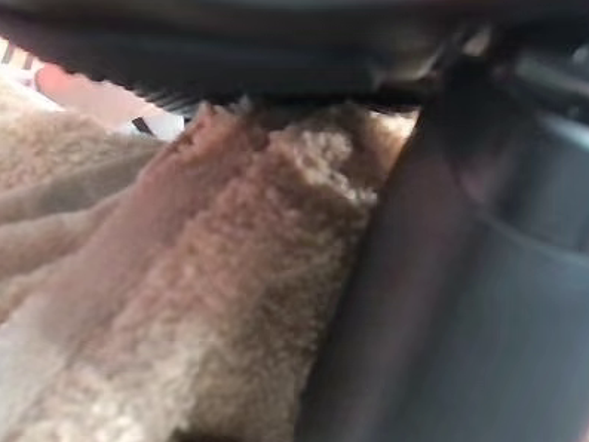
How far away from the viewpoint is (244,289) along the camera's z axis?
0.224 ft

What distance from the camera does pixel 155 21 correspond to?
58 millimetres

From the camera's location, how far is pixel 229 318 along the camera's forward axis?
0.068 metres

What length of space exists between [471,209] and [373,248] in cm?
1.7

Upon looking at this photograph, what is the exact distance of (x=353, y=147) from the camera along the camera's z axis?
7.2 centimetres

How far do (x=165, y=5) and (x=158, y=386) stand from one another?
0.163 feet

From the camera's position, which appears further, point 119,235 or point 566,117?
point 119,235

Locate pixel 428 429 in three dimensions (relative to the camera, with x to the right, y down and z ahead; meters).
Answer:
(0.019, 0.029, 0.060)

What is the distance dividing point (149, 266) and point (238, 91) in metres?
0.030

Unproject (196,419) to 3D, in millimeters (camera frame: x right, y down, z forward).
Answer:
(-15, 30, 67)

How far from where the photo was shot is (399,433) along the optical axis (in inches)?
2.44

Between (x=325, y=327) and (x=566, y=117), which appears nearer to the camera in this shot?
(x=566, y=117)

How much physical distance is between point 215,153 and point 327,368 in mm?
39

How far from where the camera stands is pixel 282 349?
72mm

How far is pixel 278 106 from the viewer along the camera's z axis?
0.072 m

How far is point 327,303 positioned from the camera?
0.242 ft

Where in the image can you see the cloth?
[116,356]
